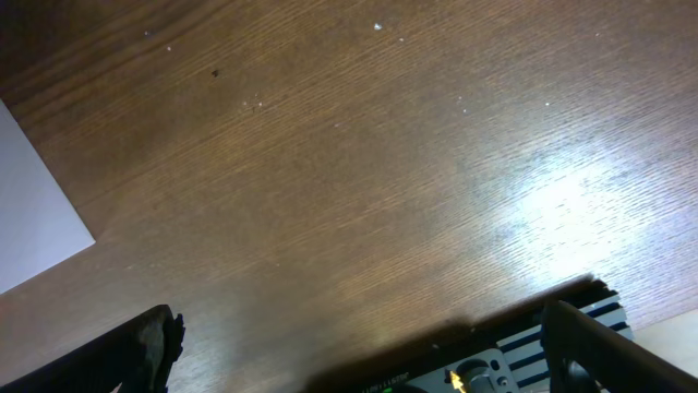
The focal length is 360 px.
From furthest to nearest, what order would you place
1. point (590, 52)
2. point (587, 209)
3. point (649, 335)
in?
point (649, 335), point (587, 209), point (590, 52)

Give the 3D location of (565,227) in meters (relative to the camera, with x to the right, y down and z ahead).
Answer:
(0.177, 0.026, 0.284)

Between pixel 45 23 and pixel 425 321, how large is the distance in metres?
0.376

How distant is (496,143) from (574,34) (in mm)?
90

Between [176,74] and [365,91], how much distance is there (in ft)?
0.463

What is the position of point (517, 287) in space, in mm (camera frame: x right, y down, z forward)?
(146, 78, 300)

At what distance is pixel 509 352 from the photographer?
0.925ft

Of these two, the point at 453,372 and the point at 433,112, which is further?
the point at 453,372

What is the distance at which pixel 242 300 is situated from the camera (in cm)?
31.0

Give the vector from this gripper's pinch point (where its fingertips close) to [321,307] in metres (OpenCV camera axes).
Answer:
(-0.021, 0.063, 0.215)

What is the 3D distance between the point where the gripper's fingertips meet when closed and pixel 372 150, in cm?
19.1

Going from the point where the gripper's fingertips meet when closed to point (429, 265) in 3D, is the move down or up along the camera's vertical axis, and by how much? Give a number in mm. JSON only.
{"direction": "down", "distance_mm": 24}

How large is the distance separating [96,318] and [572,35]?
45.2 centimetres

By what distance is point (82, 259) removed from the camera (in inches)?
11.96

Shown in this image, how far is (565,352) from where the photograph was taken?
3.27 inches

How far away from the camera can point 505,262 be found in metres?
0.294

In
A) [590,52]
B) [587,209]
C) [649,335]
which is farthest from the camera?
[649,335]

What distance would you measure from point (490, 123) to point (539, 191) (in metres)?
0.068

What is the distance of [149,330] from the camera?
0.082 meters

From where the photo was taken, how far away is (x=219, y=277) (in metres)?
0.305

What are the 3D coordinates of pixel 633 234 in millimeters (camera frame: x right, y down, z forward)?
(233, 31, 284)

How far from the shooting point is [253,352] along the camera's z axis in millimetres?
324

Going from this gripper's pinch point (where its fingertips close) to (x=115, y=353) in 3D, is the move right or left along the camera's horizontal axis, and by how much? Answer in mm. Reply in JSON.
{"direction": "left", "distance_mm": 46}

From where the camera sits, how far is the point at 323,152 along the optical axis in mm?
273

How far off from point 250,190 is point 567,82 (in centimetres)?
25.1

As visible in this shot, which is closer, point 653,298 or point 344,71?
point 344,71
